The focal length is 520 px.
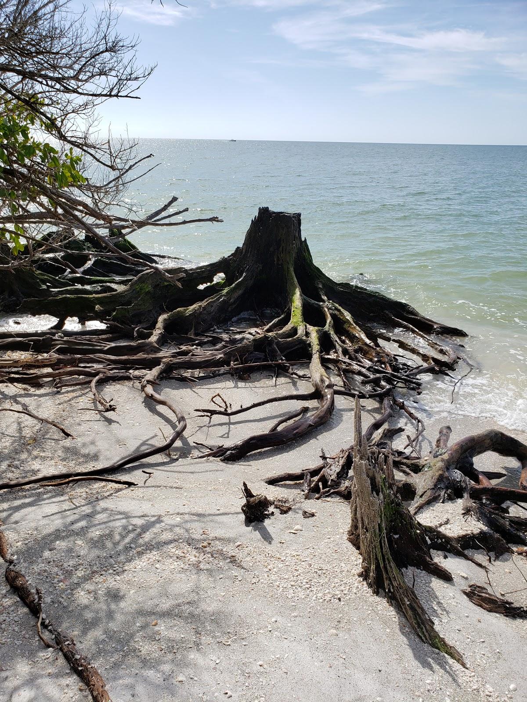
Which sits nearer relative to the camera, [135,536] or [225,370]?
[135,536]

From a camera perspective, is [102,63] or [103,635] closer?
[103,635]

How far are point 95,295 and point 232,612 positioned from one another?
6.73 m

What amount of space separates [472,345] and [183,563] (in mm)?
7827

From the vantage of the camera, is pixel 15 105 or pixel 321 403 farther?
pixel 321 403

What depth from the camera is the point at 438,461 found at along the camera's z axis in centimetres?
439

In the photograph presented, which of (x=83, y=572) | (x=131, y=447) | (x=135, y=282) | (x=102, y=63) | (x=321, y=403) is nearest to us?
(x=83, y=572)

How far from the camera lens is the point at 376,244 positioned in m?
20.4

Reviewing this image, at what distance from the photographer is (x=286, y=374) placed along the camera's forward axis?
7.25 m

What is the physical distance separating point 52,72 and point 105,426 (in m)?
3.13

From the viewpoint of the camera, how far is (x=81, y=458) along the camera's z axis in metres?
4.52

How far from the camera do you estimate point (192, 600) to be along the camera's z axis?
2703 millimetres

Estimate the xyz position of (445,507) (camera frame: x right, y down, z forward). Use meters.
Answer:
(1.37, 1.18, 3.95)

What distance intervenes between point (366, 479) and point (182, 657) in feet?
4.70

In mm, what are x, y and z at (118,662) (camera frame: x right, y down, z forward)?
(-626, 1350, 2268)

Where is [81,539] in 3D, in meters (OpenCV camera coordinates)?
(-1.08, 1.12, 3.12)

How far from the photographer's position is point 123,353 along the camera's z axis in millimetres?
6906

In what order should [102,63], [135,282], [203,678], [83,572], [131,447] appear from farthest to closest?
[135,282] → [131,447] → [102,63] → [83,572] → [203,678]

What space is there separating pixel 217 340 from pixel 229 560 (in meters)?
4.82

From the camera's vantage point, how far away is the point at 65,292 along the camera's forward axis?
28.7 ft

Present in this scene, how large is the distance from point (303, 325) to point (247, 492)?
14.7 feet

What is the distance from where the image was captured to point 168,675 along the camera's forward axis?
2.24 metres

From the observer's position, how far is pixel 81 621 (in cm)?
245
